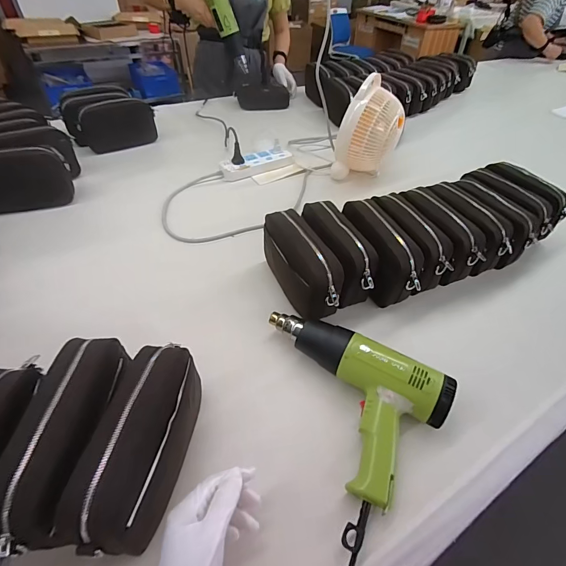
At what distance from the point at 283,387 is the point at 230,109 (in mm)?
1055

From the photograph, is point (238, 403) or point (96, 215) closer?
point (238, 403)

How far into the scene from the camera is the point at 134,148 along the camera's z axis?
3.239 ft

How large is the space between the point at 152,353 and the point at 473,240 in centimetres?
52.2

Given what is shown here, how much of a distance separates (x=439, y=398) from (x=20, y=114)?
1094 mm

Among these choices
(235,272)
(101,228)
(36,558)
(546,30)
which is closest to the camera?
(36,558)

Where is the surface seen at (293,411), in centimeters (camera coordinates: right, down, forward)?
(1.6, 17.3, 47.5)

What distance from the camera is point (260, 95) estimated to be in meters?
1.196

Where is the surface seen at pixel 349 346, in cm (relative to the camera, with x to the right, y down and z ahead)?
(9.4, 8.7, 47.8)

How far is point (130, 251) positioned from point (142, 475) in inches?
19.42

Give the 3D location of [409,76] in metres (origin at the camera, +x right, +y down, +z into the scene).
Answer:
(0.444, -0.720, 1.137)

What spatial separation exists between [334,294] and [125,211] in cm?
56.8

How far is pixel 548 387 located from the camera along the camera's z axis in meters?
0.501

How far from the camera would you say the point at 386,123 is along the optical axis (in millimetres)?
775

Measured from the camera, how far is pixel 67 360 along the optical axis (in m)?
0.396

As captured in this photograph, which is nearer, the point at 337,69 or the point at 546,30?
the point at 337,69

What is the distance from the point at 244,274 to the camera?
0.667 meters

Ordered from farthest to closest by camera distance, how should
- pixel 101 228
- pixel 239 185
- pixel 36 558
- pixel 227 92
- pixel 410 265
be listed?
pixel 227 92
pixel 239 185
pixel 101 228
pixel 410 265
pixel 36 558

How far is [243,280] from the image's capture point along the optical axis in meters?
0.660

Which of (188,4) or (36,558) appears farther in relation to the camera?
(188,4)

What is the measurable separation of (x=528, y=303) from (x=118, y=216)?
86.7 centimetres

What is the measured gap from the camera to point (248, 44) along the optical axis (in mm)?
1255

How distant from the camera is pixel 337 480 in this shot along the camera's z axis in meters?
0.421
